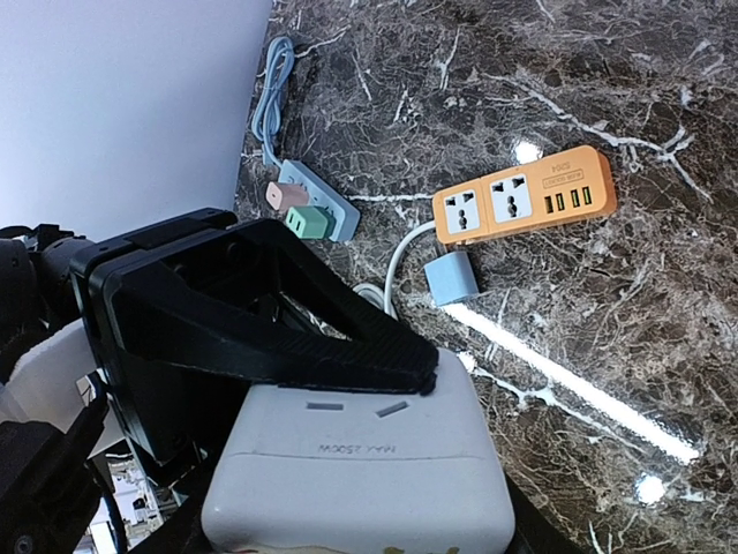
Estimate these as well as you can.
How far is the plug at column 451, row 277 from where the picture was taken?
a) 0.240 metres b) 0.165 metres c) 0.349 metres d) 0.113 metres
c
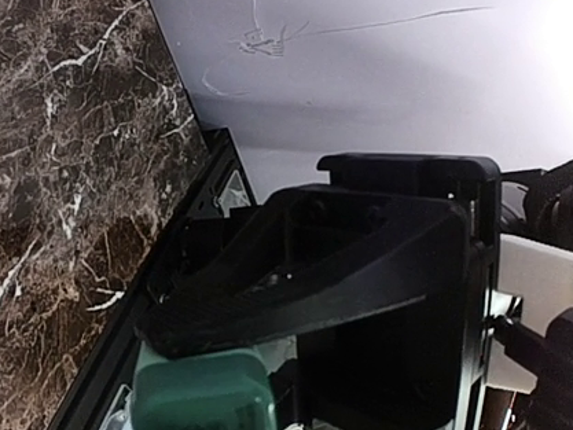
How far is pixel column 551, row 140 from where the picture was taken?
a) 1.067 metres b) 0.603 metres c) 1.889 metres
b
